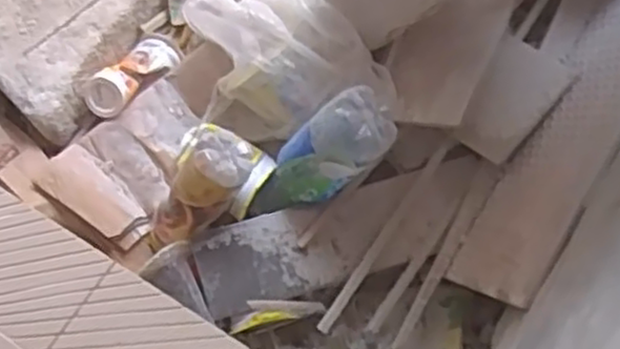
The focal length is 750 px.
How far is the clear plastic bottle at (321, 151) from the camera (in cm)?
64.2
